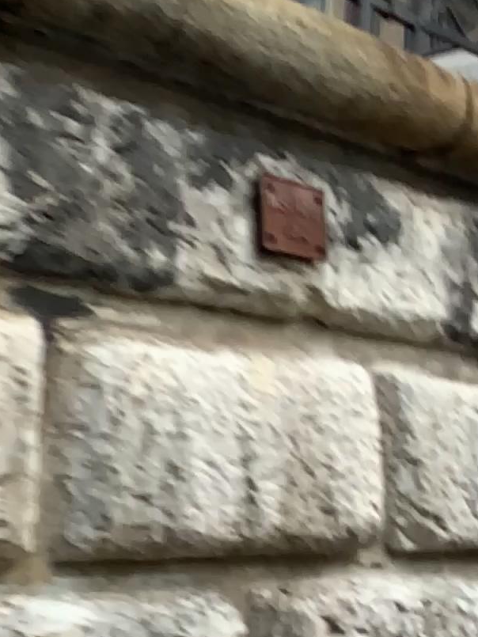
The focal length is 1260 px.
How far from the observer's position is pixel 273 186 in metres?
2.40

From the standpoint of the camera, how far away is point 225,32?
218 cm

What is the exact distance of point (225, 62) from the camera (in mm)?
2235

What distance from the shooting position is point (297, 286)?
241 centimetres

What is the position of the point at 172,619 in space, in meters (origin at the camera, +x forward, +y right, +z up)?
(2.04, -0.11, -0.48)

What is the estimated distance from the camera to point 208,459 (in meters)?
2.15

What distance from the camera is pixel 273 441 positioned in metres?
2.26

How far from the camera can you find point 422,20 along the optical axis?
297 cm

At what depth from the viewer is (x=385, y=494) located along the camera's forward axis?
2.49 metres

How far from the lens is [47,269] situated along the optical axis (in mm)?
2019

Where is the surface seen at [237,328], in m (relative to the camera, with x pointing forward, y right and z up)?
(2.37, 0.00, -0.02)
